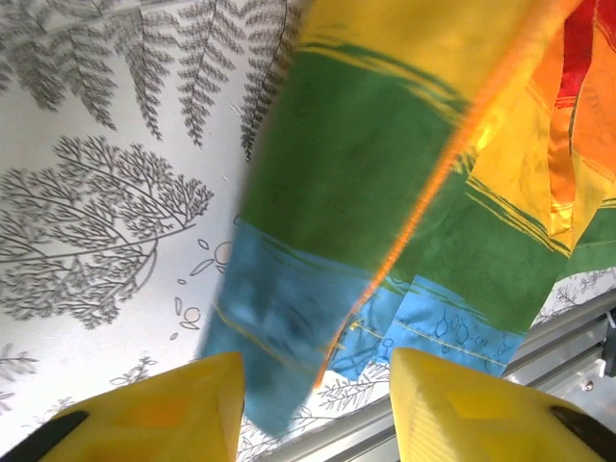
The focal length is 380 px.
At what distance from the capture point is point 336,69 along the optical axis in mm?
107

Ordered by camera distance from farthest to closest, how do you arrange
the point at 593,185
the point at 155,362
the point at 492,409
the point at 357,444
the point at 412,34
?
the point at 593,185
the point at 357,444
the point at 155,362
the point at 412,34
the point at 492,409

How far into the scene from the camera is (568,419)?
6.0cm

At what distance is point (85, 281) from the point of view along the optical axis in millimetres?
116

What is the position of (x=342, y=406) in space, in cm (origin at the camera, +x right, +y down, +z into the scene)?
(1.6, 8.8, 18.8)

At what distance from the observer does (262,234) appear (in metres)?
0.121

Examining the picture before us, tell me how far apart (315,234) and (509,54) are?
7.4cm

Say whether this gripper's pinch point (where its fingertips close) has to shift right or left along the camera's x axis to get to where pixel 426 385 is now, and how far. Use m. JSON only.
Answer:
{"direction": "right", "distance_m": 0.020}

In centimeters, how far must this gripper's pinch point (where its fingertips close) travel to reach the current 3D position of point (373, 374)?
11.2

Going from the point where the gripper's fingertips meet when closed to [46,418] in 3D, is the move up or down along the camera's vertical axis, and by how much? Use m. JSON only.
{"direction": "down", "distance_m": 0.026}

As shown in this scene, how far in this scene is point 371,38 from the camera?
10.4 centimetres

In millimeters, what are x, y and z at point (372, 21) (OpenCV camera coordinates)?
(17, -59, 104)

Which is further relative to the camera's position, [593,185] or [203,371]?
[593,185]

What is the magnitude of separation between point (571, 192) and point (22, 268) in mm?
256

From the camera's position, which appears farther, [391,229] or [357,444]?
[357,444]

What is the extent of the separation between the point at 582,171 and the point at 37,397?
0.911 feet

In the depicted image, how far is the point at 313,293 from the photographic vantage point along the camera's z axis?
4.57 inches

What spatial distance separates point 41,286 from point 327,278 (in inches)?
3.36

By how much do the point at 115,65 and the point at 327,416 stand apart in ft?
0.564

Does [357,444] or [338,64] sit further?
[357,444]

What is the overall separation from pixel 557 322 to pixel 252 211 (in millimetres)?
276

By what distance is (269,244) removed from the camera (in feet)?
0.392

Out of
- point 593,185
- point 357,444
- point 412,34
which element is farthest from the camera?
point 593,185

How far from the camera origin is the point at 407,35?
0.102 metres

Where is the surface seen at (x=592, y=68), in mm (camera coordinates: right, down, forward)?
(151, -88, 199)

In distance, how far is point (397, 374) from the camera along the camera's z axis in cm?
8.6

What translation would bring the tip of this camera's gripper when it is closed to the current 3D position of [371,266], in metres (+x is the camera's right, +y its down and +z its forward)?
(0.016, -0.024, 0.019)
